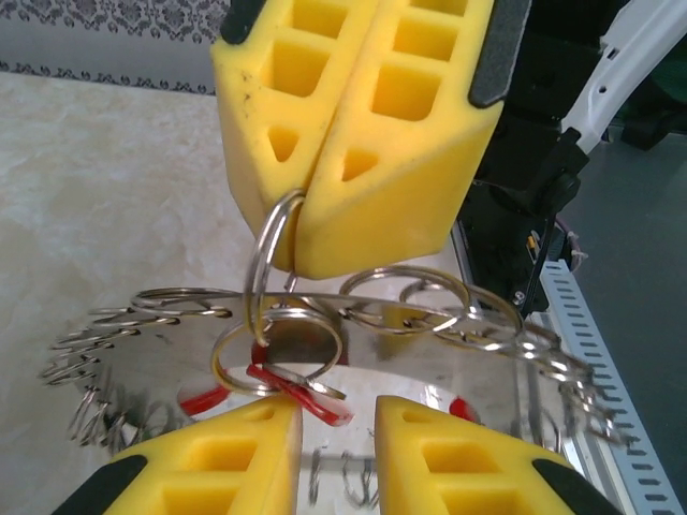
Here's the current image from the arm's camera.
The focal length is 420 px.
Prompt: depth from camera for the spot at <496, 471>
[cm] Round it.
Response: 6 cm

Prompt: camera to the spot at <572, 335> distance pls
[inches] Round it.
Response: 16 in

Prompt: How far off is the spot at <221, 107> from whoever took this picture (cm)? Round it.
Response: 7 cm

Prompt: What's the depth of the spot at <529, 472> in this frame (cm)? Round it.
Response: 6 cm

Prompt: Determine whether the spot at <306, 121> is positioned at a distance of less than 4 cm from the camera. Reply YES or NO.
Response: NO

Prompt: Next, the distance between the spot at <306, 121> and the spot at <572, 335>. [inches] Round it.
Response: 17 in

